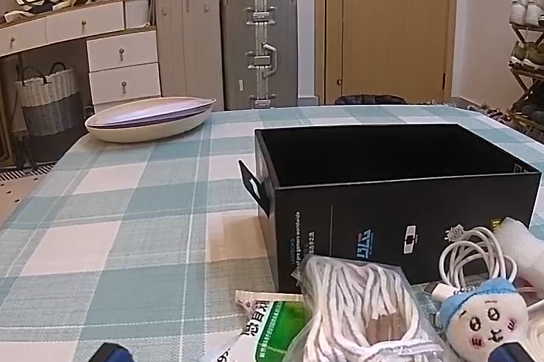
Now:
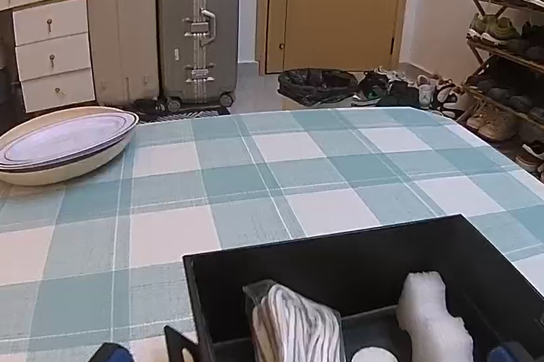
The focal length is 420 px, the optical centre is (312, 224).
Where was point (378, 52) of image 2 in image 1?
[430, 86]
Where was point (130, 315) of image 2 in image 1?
[208, 202]
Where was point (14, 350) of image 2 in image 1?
[111, 220]
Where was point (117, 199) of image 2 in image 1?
[199, 149]
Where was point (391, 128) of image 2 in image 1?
[425, 117]
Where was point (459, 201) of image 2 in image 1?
hidden
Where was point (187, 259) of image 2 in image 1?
[258, 131]
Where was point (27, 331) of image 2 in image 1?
[123, 211]
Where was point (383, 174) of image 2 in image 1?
hidden
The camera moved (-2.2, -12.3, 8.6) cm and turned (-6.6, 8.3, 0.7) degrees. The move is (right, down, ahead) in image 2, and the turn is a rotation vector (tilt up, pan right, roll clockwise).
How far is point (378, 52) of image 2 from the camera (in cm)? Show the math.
Same point in image 1: (430, 86)
Lens distortion: too large to triangulate
Estimated depth ≈ 248.6 cm
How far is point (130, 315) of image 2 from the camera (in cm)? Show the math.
Same point in image 1: (208, 202)
Lens distortion: too large to triangulate
Estimated depth ≈ 26.3 cm
